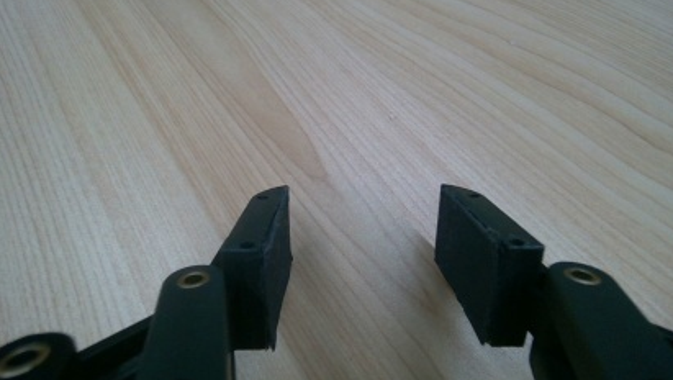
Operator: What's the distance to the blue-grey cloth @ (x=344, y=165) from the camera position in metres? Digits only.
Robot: Not in view.
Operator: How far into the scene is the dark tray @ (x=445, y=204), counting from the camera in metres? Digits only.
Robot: No dark tray in this image.
Operator: Looking at this photo, what's the depth of the bare worktop @ (x=397, y=90) in metres? Digits only.
Robot: 0.145
Operator: So how far away from us is the spot at pixel (x=518, y=67) in this picture in metres? Digits only.
Robot: 0.153
